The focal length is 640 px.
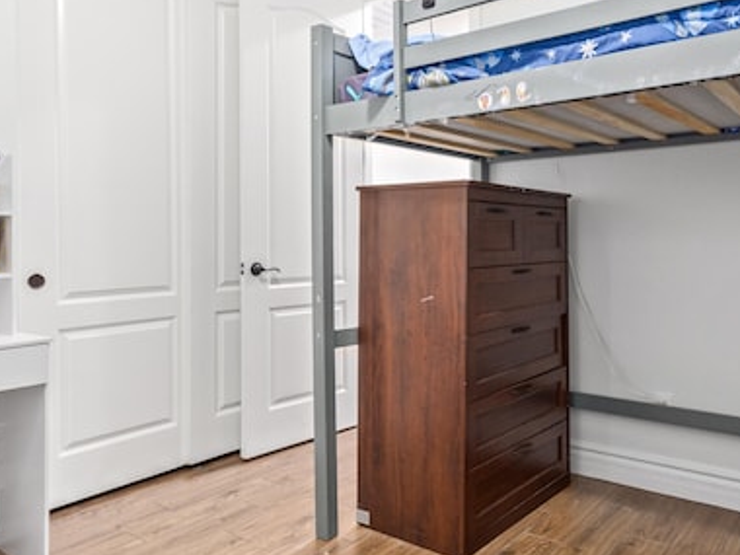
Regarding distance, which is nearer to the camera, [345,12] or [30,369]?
[30,369]

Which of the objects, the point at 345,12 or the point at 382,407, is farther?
the point at 345,12

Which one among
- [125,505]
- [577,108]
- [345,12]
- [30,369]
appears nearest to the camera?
[577,108]

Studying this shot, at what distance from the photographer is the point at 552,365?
106 inches

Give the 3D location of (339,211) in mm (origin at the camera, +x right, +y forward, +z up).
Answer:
(-159, 3688, 380)

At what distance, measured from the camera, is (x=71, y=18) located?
2.75 metres

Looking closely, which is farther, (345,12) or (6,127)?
(345,12)

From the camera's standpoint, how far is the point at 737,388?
2.44m

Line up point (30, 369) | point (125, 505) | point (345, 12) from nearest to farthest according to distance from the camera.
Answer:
point (30, 369) < point (125, 505) < point (345, 12)

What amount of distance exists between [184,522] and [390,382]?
0.98 m

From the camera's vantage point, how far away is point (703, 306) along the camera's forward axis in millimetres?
2507

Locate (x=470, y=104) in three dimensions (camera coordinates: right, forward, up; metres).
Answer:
(0.30, 1.84, 0.51)

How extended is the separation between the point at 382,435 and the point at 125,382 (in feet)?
4.12

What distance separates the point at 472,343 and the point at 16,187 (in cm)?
183

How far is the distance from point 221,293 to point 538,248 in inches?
62.5

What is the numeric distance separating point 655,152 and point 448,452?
1515 millimetres

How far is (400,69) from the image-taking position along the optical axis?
1988 mm

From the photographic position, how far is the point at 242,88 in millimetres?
3202

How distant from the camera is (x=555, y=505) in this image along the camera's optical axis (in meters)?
2.61

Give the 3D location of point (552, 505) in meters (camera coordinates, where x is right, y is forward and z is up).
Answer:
(0.75, 2.62, -0.92)

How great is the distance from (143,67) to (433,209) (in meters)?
1.59

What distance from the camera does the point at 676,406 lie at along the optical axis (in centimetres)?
261

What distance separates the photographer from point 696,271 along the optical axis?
2.52 meters
